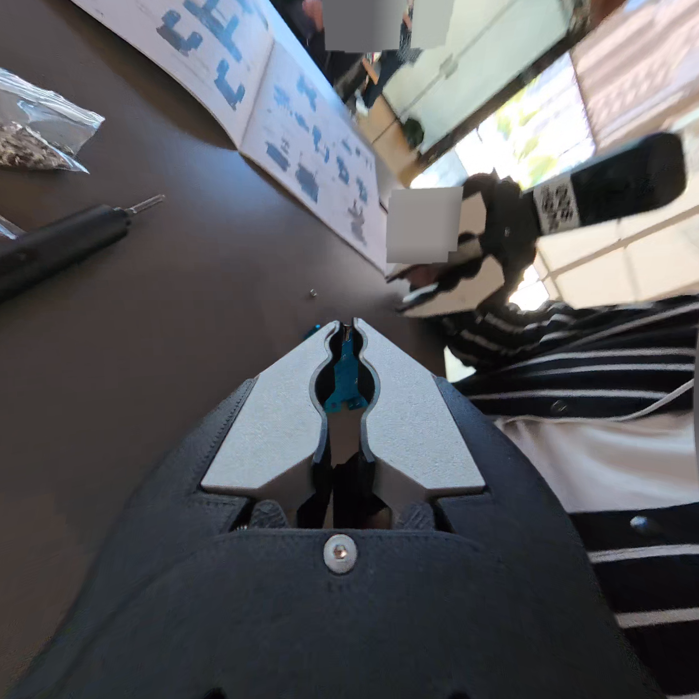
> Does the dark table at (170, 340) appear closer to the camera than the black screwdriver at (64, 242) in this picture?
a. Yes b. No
b. No
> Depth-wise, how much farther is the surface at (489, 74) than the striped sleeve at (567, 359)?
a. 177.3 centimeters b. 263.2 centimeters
b. 263.2 centimeters
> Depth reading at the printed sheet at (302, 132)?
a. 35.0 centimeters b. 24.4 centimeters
a. 35.0 centimeters
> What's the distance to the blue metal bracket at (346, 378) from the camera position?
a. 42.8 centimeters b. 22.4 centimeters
b. 22.4 centimeters
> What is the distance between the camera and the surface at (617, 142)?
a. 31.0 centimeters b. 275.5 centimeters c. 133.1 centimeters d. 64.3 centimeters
b. 275.5 centimeters
